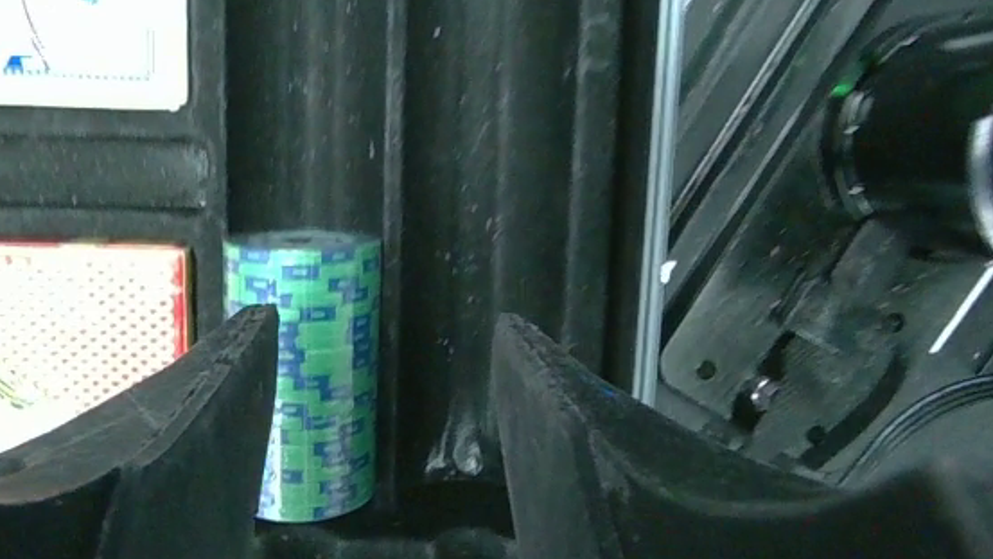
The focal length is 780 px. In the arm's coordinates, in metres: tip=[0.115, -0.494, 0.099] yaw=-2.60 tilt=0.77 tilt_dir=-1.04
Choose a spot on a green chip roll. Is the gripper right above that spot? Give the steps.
Green chip roll: at (309, 272)
Spot straight below the gripper: (381, 289)
Gap right in the picture ≈ -0.017 m
Gap up in the picture ≈ 0.007 m
Picture right, in the arm's axes = (cos(yaw), sin(yaw)) = (cos(-2.60), sin(-2.60)) = (-0.857, -0.516)
Picture up, in the arm's axes = (-sin(yaw), cos(yaw)) = (0.516, -0.857)
Move = gap right × picture right + gap up × picture up = -0.017 × (-0.857, -0.516) + 0.007 × (0.516, -0.857) = (0.018, 0.003) m
New position = tip + move = (0.115, -0.494) + (0.018, 0.003) = (0.133, -0.491) m
Length of the move = √(0.018² + 0.003²) = 0.018 m
Lined up (within 0.02 m)? 0.018 < 0.02, so yes
